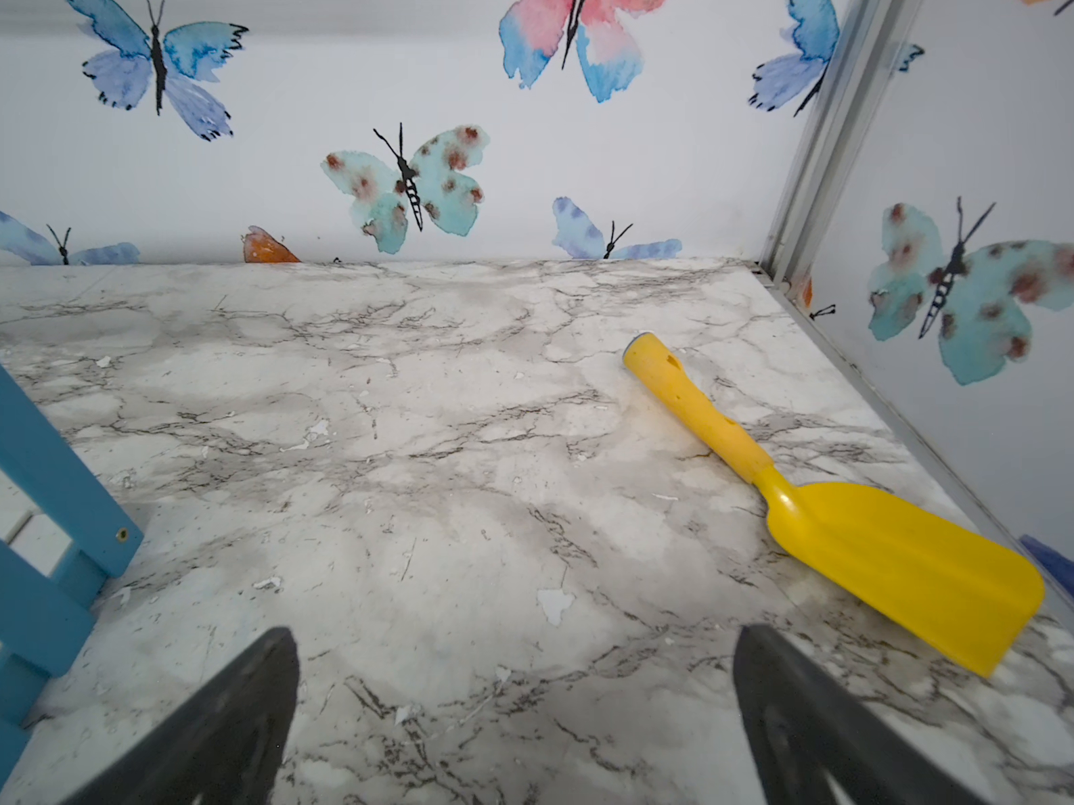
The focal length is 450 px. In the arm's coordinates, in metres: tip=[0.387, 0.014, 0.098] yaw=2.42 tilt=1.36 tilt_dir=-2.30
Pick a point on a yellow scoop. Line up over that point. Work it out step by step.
Yellow scoop: at (959, 589)
Where the gripper would land: (503, 786)
Offset right in the image ≈ 0.184 m
Offset up in the image ≈ 0.056 m
Image right, in the arm's axes = (cos(yaw), sin(yaw)) = (cos(2.42), sin(2.42)) = (-0.751, 0.661)
Image up, in the arm's axes = (-sin(yaw), cos(yaw)) = (-0.661, -0.751)
Move = offset right · image right + offset up · image up = 0.184 · (-0.751, 0.661) + 0.056 · (-0.661, -0.751) = (-0.175, 0.080) m
New position = tip + move = (0.387, 0.014) + (-0.175, 0.080) = (0.212, 0.094) m
Length of the move = √((-0.175)² + 0.080²) = 0.192 m
Lined up before moving (within 0.02 m)? 0.192 ≥ 0.02, so no
